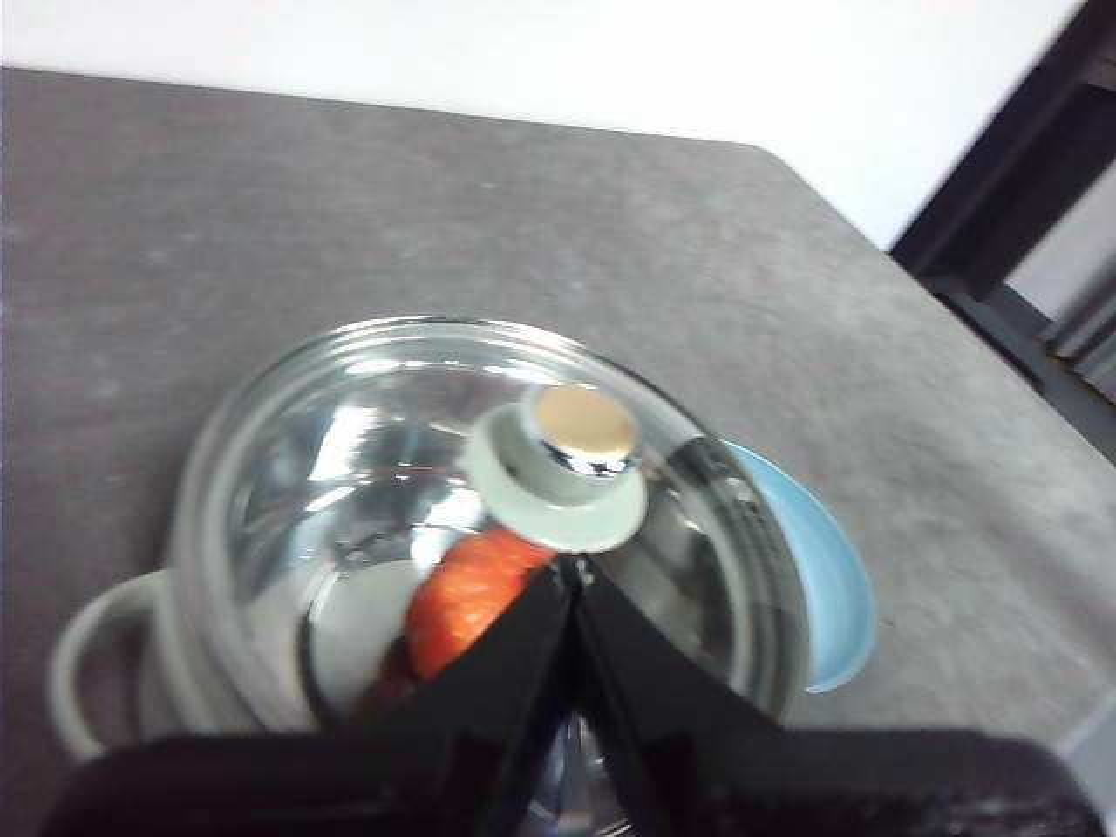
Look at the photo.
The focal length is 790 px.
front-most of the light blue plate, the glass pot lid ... The glass pot lid.
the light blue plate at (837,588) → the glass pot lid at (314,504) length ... 36.7cm.
